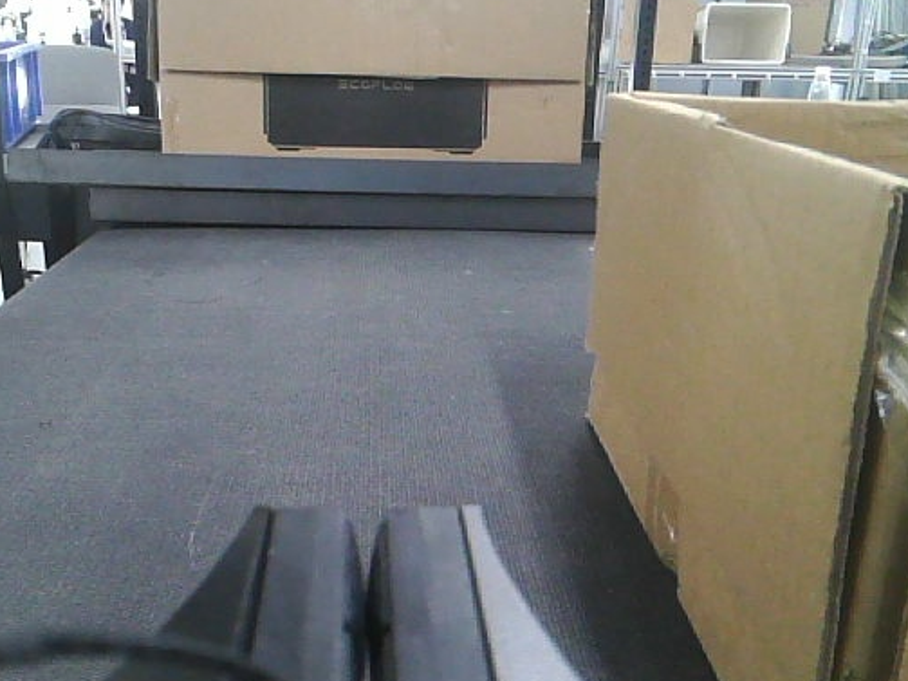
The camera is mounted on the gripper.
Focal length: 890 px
Based on this photo, what's the distance between the carton at (750, 438) and the black label at (376, 116) (mm)? Roughly is fine. -> That's roughly 728 mm.
Along whichever side is longest, how long is the black label at (376, 116) (mm)? Roughly is fine. -> 237 mm.
Out of the black label at (376, 116) and the carton at (750, 438), which is closer in? -> The carton, it seems.
How wide does the black label at (376, 116) measure (mm)? Roughly is fine. -> roughly 72 mm
